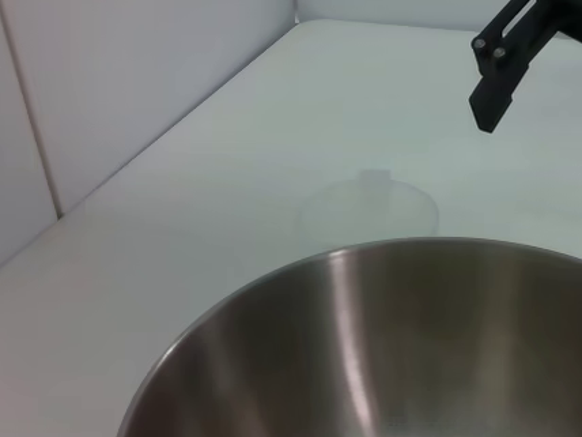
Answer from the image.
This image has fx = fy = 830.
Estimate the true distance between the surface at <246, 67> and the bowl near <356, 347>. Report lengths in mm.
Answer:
449 millimetres
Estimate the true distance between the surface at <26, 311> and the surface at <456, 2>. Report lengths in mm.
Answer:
505 millimetres
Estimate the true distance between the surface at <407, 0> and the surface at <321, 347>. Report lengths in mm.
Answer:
533 millimetres
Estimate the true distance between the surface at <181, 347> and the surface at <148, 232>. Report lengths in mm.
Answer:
248 millimetres
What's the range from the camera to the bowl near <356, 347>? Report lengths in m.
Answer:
0.367 metres
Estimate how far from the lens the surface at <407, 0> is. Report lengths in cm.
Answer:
81.0 centimetres
